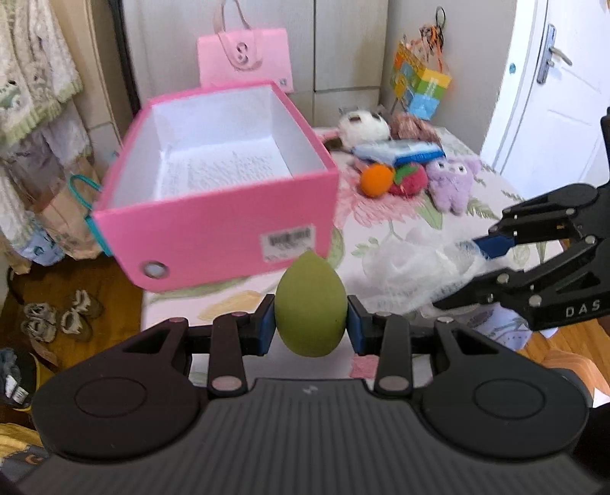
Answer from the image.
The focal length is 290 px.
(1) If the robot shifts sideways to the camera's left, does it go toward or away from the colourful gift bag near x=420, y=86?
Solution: Away from.
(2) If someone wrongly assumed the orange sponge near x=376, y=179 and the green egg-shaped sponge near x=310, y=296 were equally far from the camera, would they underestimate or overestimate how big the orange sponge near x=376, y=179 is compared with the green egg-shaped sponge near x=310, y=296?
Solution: Underestimate.
